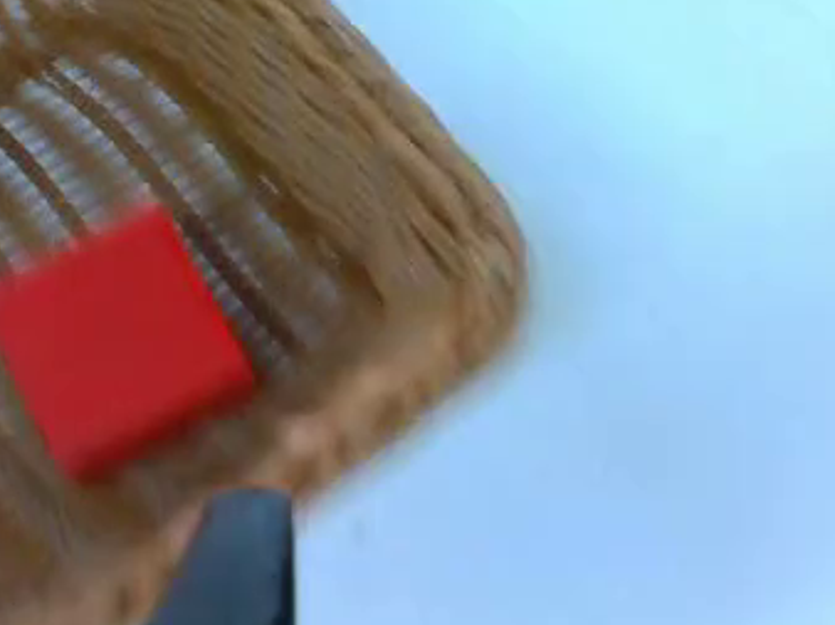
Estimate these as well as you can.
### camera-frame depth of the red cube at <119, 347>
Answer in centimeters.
Estimated at 43 centimeters.

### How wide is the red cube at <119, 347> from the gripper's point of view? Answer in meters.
Something like 0.06 meters.

